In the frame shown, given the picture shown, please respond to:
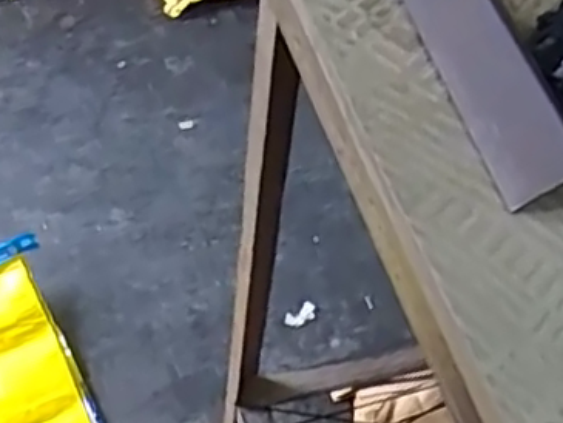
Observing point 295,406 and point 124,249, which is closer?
point 295,406

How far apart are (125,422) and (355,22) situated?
2.743 ft

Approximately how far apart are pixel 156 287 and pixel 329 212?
299mm

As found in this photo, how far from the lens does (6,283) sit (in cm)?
119.6

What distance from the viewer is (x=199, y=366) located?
120.5cm

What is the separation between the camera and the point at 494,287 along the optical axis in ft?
1.123

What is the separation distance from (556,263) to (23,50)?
1384 mm

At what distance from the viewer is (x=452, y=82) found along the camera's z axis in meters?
0.405

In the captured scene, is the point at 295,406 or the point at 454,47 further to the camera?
the point at 295,406

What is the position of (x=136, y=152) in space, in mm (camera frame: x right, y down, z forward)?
(-241, -99, 1436)

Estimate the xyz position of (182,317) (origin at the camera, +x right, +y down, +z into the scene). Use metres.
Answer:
(-0.143, 0.153, 1.265)

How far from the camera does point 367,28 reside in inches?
16.76

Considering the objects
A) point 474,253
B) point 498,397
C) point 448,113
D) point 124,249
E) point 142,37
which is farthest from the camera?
point 142,37

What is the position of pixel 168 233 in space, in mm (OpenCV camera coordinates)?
(-174, 35, 1346)

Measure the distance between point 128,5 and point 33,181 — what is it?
1.466 feet

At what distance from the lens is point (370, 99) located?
0.396m

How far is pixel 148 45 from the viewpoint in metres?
1.601

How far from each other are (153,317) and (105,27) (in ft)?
2.054

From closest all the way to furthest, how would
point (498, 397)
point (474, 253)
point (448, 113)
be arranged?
point (498, 397), point (474, 253), point (448, 113)

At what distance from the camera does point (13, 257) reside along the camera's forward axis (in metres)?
1.190

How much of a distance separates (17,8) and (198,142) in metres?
0.512

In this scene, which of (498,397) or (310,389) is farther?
(310,389)

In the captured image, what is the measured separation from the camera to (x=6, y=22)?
1.644 m
